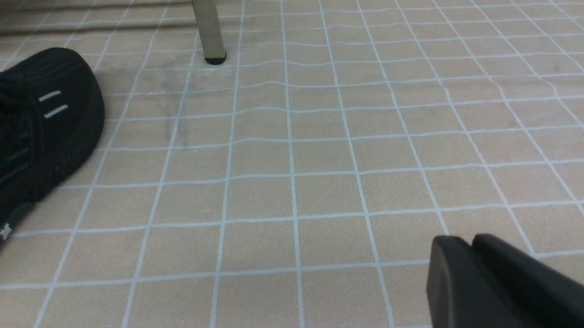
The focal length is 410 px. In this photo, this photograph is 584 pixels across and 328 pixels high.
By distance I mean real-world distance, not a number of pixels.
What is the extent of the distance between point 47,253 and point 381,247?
20.8cm

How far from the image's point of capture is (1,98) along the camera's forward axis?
26.7cm

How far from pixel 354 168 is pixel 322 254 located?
0.081m

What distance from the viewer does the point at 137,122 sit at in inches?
13.92

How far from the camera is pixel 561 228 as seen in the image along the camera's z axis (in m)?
0.268

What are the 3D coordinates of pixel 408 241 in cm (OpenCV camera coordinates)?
(6.8, 4.4, 26.2)

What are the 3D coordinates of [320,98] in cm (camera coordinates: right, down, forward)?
(1.8, -6.7, 37.7)

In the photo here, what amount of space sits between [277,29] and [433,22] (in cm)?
18.0

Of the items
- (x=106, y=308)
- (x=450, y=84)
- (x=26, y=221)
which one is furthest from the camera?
(x=450, y=84)

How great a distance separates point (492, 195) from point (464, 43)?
0.738 feet

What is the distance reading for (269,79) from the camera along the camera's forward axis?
40.0 centimetres

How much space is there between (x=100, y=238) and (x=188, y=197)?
6.0 centimetres

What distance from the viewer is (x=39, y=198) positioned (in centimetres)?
28.9

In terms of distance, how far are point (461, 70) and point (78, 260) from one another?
14.41 inches

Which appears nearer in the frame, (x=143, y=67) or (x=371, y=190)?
(x=371, y=190)

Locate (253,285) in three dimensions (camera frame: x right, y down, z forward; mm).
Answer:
(-28, 67, 241)

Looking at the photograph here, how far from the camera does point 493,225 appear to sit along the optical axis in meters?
0.271

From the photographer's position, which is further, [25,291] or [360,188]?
[360,188]

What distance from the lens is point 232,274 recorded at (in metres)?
0.247

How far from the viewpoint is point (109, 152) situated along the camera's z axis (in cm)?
32.7

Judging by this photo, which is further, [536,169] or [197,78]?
[197,78]

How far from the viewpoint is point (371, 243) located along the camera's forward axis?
262 mm

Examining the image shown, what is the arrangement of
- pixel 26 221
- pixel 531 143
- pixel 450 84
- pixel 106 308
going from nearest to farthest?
pixel 106 308 < pixel 26 221 < pixel 531 143 < pixel 450 84
